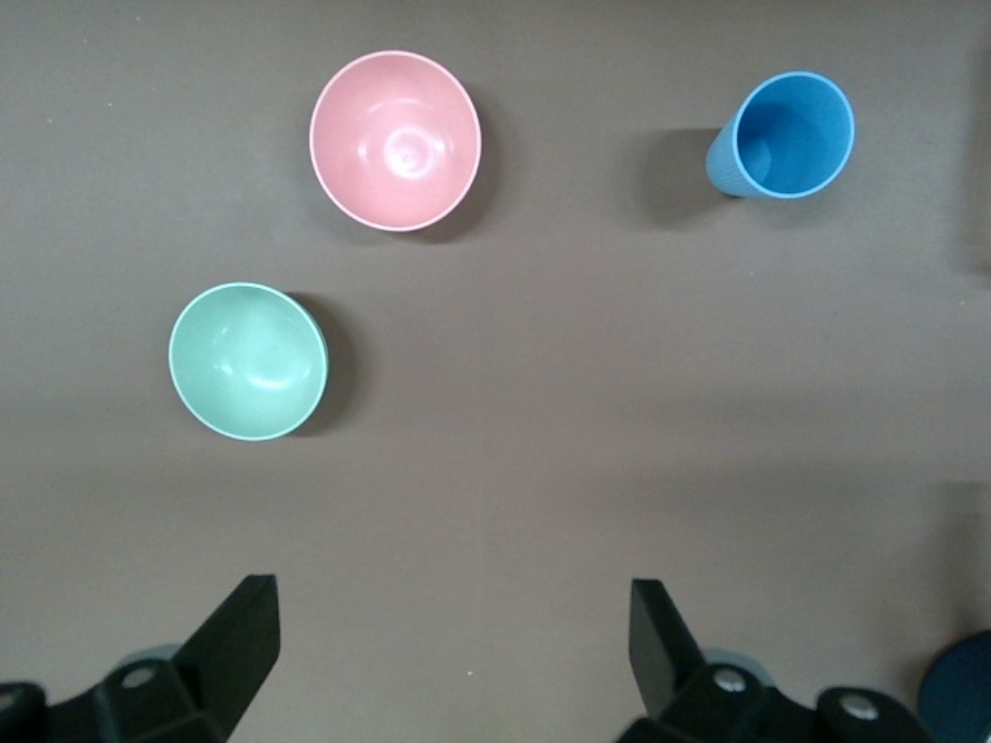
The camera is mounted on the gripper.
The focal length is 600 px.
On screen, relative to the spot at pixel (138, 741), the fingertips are higher.
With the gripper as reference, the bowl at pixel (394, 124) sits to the left.
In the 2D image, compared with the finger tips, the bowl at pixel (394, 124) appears higher.
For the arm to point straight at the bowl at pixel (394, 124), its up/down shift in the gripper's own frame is 22.9 cm up.
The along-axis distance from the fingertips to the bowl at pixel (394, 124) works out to 37.0 cm.
